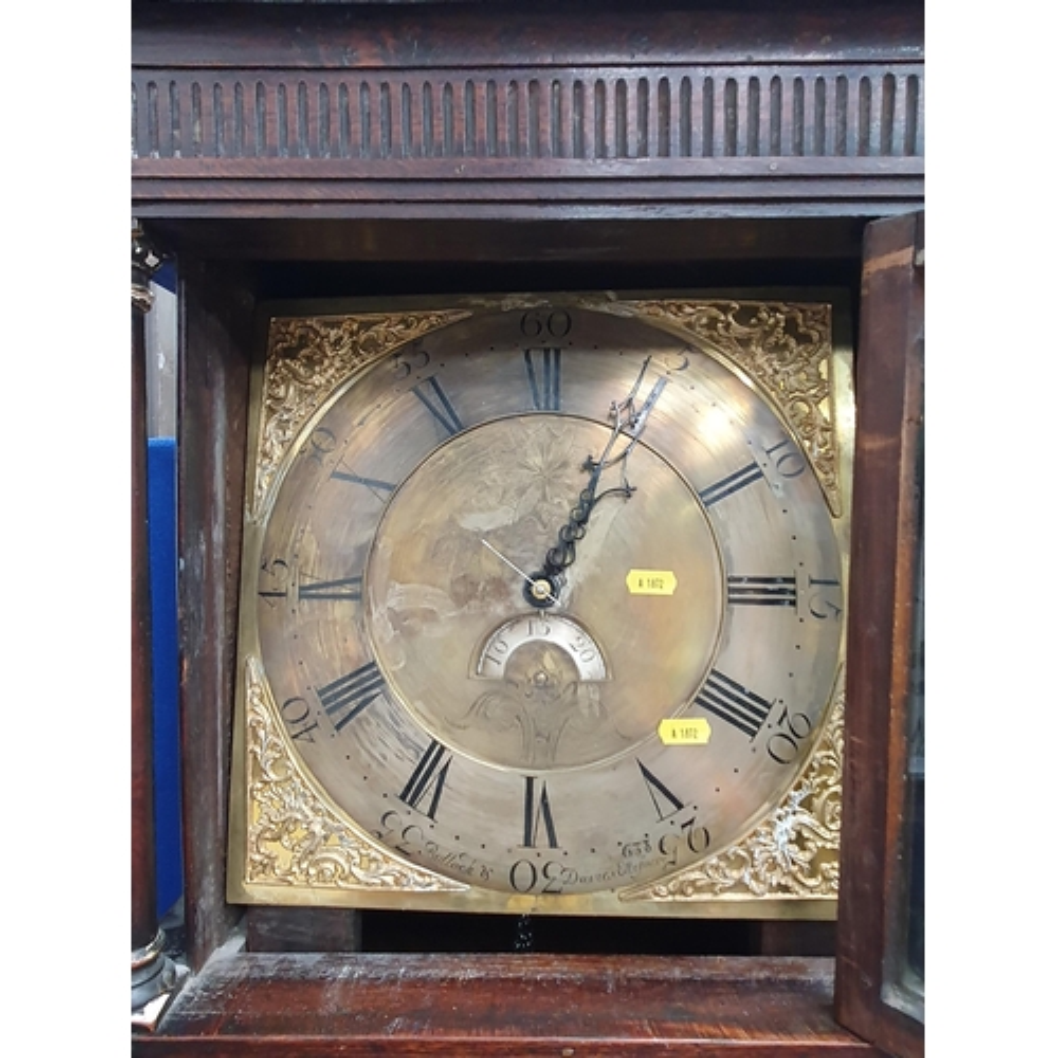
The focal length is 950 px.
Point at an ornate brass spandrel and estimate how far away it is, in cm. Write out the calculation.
Pixel: (307, 819)
Opposite edges: (246, 665), (371, 889)
Span in pixels = sqrt((371 - 246)**2 + (889 - 665)**2) = 257 px
Actual span ~ 14.0 cm
Depth = focal length * actual span / span in pixels = 950 * 14.0 / 257 = 51.8 cm
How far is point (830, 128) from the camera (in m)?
0.431
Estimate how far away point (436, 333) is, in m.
0.549
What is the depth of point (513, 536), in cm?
52.9
